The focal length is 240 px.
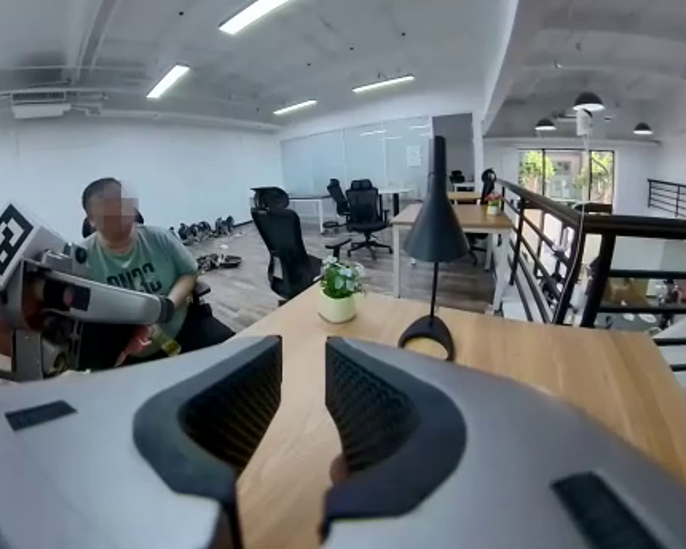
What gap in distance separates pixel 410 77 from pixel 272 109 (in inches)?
149.33

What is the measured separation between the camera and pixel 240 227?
5.573 m

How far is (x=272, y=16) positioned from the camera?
79.75 inches

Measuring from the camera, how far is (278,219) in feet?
4.792

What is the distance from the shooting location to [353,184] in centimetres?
363.9

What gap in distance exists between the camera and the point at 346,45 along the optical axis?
309.7 centimetres

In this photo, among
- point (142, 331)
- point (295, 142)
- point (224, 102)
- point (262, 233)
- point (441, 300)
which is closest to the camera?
point (142, 331)

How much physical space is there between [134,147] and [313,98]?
4.251m

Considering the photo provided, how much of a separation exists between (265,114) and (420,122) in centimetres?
400.5

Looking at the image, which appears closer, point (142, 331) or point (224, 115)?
point (142, 331)

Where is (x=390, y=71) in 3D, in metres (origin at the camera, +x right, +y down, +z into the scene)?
(1.137, -4.123, 3.841)

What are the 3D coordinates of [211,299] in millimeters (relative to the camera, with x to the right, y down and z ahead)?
(-1445, 323, 2446)

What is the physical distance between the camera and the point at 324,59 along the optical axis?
3544mm

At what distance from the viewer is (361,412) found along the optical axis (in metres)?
0.099

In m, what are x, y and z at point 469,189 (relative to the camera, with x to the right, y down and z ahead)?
(2.865, -1.768, 4.843)

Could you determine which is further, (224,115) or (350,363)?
(224,115)

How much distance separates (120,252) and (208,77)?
16.502ft

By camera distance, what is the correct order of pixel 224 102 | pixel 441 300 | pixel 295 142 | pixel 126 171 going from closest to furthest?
pixel 441 300 < pixel 126 171 < pixel 224 102 < pixel 295 142

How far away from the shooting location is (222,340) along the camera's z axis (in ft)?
3.322

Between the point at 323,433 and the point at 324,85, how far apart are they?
20.746 feet

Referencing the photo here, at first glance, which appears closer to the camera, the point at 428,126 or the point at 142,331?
the point at 142,331

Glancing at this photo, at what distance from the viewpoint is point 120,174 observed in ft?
9.887

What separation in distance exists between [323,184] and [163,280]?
5392mm
